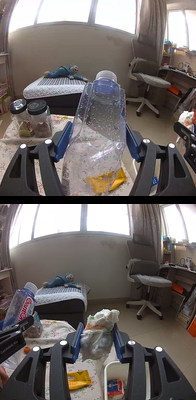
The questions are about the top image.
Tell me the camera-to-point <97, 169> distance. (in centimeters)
6.5 centimeters.
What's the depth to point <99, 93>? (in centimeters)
10.3 centimeters.
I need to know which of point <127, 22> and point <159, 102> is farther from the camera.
Point <159, 102>.
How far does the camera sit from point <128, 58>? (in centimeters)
126.5 centimeters.
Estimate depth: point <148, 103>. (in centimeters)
117.2 centimeters.
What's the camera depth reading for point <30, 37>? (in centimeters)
76.3 centimeters.
